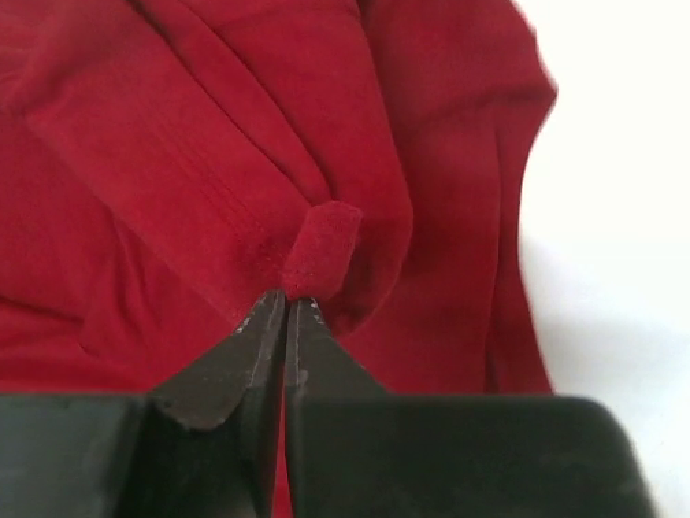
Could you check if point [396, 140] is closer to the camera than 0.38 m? yes
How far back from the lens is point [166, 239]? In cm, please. It's 20.9 cm away.
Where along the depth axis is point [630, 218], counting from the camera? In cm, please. About 21.8 cm from the camera.
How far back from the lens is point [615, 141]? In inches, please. I'd say 8.4 in.
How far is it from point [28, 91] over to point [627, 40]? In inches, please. It comes to 9.8 in.
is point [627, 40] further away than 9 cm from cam yes
